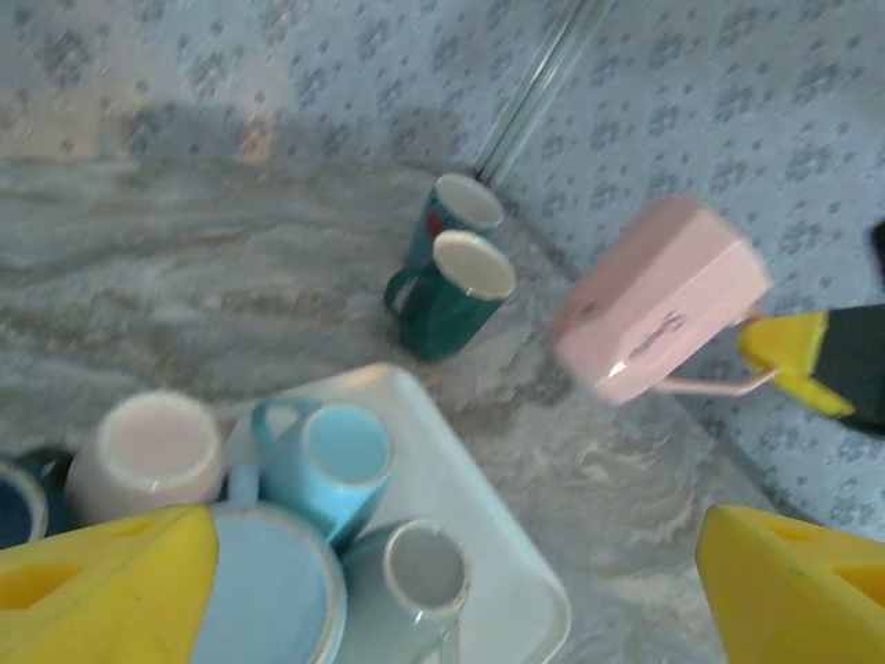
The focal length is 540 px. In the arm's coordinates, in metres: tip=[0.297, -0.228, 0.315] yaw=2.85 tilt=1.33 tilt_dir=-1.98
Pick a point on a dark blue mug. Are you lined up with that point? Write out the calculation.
Dark blue mug: at (35, 512)
Going straight down, the gripper lands: below the image
Gap right in the image ≈ -0.113 m
Gap up in the image ≈ 0.079 m
Image right, in the arm's axes = (cos(yaw), sin(yaw)) = (cos(2.85), sin(2.85)) = (-0.958, 0.287)
Image up, in the arm's axes = (-sin(yaw), cos(yaw)) = (-0.287, -0.958)
Move = gap right × image right + gap up × image up = -0.113 × (-0.958, 0.287) + 0.079 × (-0.287, -0.958) = (0.086, -0.108) m
New position = tip + move = (0.297, -0.228) + (0.086, -0.108) = (0.383, -0.336) m
Distance to move = √(0.086² + (-0.108)²) = 0.138 m
Lined up (within 0.02 m)? 0.138 ≥ 0.02, so no
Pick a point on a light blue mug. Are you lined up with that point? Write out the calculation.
Light blue mug: at (327, 464)
Going straight down, the gripper lands: below the image
Gap right in the image ≈ 0.006 m
Gap up in the image ≈ 0.132 m
Image right, in the arm's axes = (cos(yaw), sin(yaw)) = (cos(2.85), sin(2.85)) = (-0.958, 0.287)
Image up, in the arm's axes = (-sin(yaw), cos(yaw)) = (-0.287, -0.958)
Move = gap right × image right + gap up × image up = 0.006 × (-0.958, 0.287) + 0.132 × (-0.287, -0.958) = (-0.044, -0.125) m
New position = tip + move = (0.297, -0.228) + (-0.044, -0.125) = (0.253, -0.353) m
Distance to move = √((-0.044)² + (-0.125)²) = 0.133 m
Lined up (within 0.02 m)? 0.133 ≥ 0.02, so no
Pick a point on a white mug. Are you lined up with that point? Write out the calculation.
White mug: at (152, 457)
Going straight down, the gripper lands: below the image
Gap right in the image ≈ -0.077 m
Gap up in the image ≈ 0.108 m
Image right, in the arm's axes = (cos(yaw), sin(yaw)) = (cos(2.85), sin(2.85)) = (-0.958, 0.287)
Image up, in the arm's axes = (-sin(yaw), cos(yaw)) = (-0.287, -0.958)
Move = gap right × image right + gap up × image up = -0.077 × (-0.958, 0.287) + 0.108 × (-0.287, -0.958) = (0.043, -0.126) m
New position = tip + move = (0.297, -0.228) + (0.043, -0.126) = (0.340, -0.354) m
Distance to move = √(0.043² + (-0.126)²) = 0.133 m
Lined up (within 0.02 m)? 0.133 ≥ 0.02, so no
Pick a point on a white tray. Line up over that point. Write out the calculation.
White tray: at (517, 612)
Going straight down, the gripper lands: below the image
Gap right in the image ≈ 0.190 m
Gap up in the image ≈ 0.125 m
Image right, in the arm's axes = (cos(yaw), sin(yaw)) = (cos(2.85), sin(2.85)) = (-0.958, 0.287)
Image up, in the arm's axes = (-sin(yaw), cos(yaw)) = (-0.287, -0.958)
Move = gap right × image right + gap up × image up = 0.190 × (-0.958, 0.287) + 0.125 × (-0.287, -0.958) = (-0.218, -0.065) m
New position = tip + move = (0.297, -0.228) + (-0.218, -0.065) = (0.079, -0.293) m
Distance to move = √((-0.218)² + (-0.065)²) = 0.227 m
Lined up already (within 0.02 m)? 0.227 ≥ 0.02, so no
